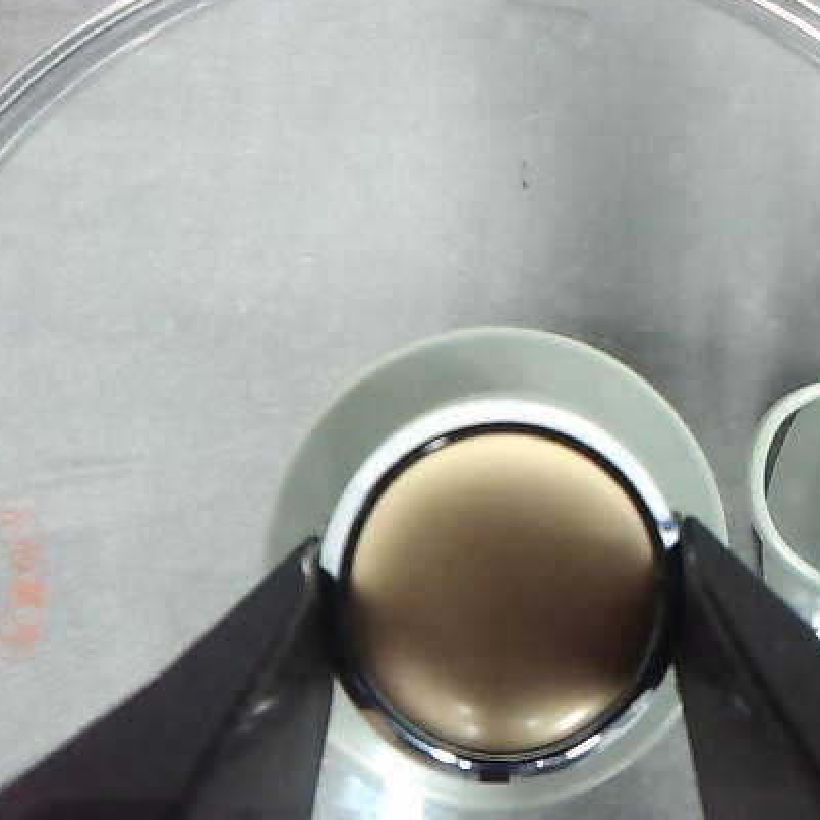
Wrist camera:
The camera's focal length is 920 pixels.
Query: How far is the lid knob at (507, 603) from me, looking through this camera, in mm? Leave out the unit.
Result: 110
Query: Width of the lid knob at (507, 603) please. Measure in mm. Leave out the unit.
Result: 42
